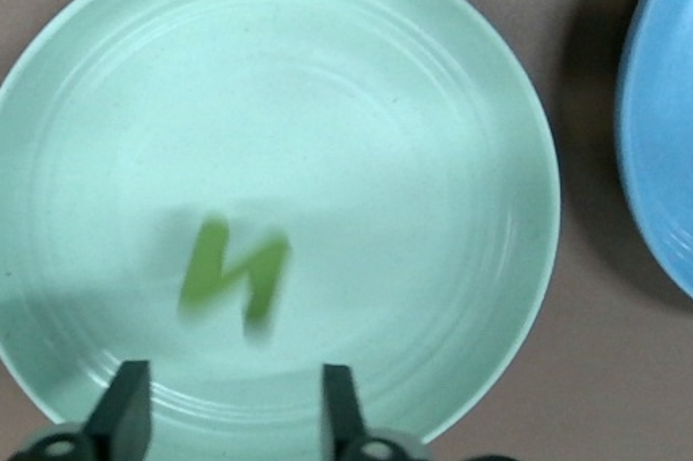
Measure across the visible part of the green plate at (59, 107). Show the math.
Physical span ≈ 19.8 cm
Edges: (17, 63), (510, 360)
Span in pixels = √((510 − 17)² + (360 − 63)²) = 576 px
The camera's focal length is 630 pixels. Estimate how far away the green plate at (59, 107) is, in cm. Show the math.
Distance = focal length × physical span ÷ span in pixels = 630 × 19.8 ÷ 576 = 21.7 cm
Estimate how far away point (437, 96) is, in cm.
22.2
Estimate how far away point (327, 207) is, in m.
0.233
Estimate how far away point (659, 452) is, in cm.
28.5
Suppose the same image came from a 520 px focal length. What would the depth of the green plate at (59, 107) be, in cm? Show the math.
Distance = focal length × physical span ÷ span in pixels = 520 × 19.8 ÷ 576 = 17.9 cm
